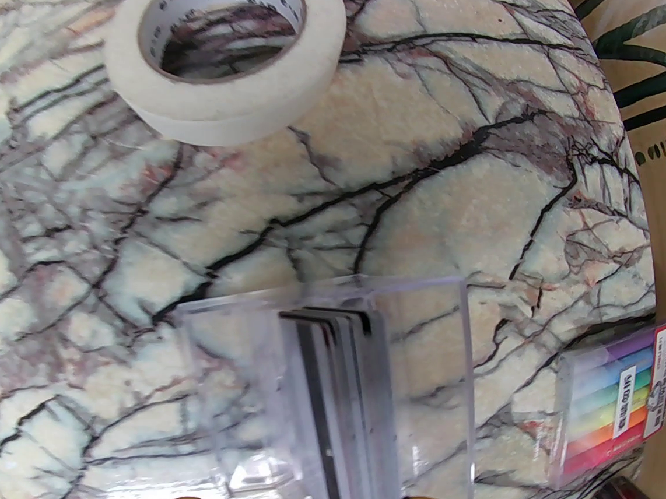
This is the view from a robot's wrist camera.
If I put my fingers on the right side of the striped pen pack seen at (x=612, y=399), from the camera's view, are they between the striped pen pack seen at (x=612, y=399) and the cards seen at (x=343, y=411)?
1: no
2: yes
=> 1: no
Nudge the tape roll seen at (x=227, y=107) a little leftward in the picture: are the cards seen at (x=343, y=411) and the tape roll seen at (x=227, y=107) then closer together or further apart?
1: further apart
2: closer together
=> 1: further apart
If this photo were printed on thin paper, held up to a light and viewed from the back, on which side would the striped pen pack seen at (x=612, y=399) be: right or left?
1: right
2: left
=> 2: left
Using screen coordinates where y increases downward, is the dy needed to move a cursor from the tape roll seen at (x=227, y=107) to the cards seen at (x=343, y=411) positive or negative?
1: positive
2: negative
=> 1: positive
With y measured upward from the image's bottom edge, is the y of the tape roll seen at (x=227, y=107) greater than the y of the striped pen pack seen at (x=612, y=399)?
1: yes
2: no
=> 1: yes
